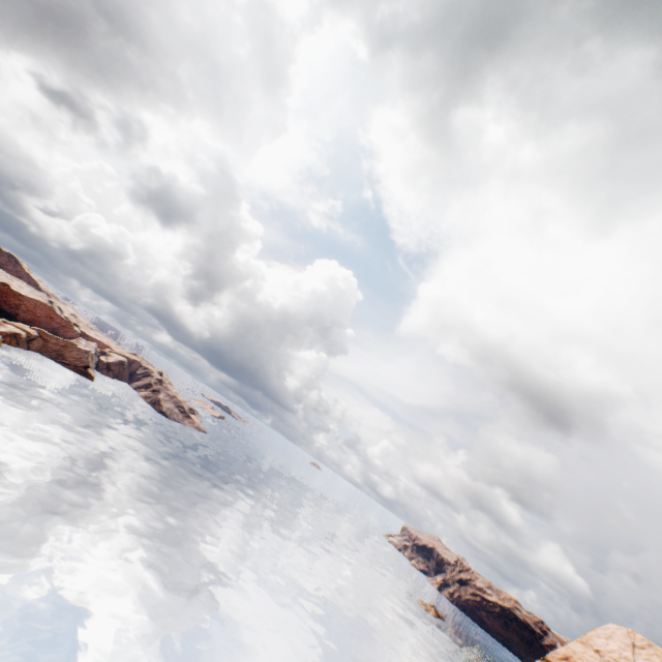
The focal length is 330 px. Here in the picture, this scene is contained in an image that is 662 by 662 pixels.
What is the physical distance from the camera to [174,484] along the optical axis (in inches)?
2746

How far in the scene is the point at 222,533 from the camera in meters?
62.5

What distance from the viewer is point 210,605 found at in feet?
135

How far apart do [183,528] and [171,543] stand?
22.2ft

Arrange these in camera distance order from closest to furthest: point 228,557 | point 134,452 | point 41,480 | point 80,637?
point 80,637 → point 41,480 → point 228,557 → point 134,452

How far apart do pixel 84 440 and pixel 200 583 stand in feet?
122

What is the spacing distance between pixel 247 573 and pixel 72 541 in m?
28.2

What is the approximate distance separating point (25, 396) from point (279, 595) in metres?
60.2

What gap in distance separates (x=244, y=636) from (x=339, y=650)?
1941 cm

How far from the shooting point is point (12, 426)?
5138 cm

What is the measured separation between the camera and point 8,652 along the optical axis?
23.4 metres

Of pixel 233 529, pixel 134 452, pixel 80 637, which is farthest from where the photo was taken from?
pixel 134 452

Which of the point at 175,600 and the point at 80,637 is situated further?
the point at 175,600

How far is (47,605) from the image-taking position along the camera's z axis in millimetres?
28219

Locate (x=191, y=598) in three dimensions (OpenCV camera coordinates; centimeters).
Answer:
(-1696, 3259, 4034)

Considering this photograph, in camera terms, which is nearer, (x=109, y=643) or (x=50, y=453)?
(x=109, y=643)

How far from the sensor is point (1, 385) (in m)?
62.4

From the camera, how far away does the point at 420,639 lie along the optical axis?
246 feet

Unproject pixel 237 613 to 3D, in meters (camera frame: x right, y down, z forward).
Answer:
(-12.17, 36.78, 43.03)

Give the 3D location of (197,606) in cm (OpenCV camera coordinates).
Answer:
(-1601, 3295, 3956)

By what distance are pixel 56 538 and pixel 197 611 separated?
58.2 feet

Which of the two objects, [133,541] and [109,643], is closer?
[109,643]

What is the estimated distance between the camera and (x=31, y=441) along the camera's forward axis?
5081cm
